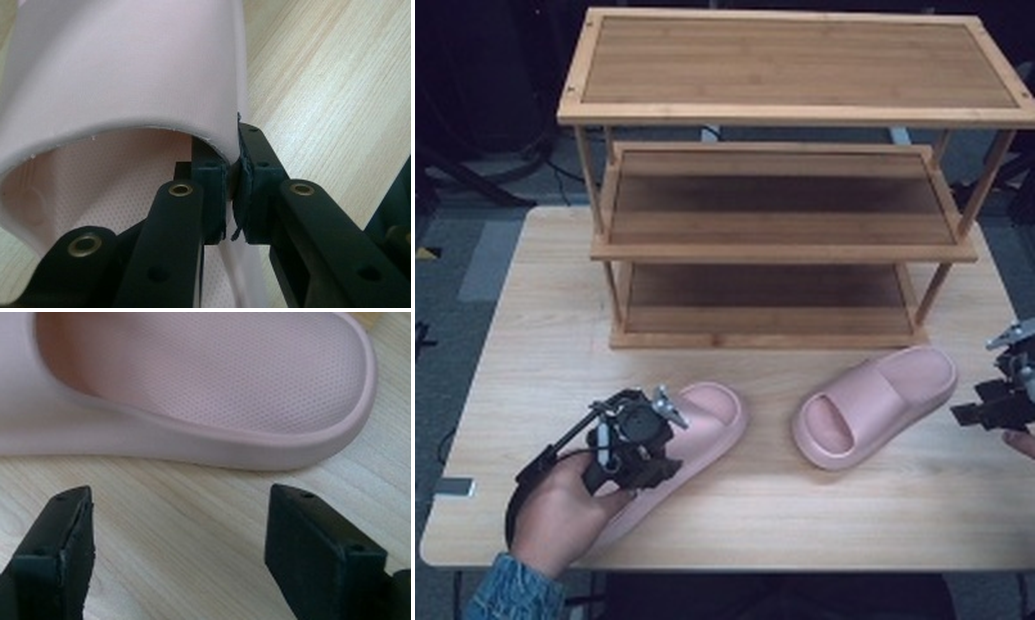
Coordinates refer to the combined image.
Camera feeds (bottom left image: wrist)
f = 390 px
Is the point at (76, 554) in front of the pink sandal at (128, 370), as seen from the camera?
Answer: Yes.
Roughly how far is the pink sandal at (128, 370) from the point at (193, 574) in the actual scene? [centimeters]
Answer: Around 10.3cm.
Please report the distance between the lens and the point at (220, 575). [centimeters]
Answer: About 19.2cm from the camera.
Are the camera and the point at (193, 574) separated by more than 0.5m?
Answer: No.
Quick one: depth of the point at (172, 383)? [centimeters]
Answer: Its depth is about 18.3cm.
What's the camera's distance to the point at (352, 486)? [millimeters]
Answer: Estimated at 208mm.
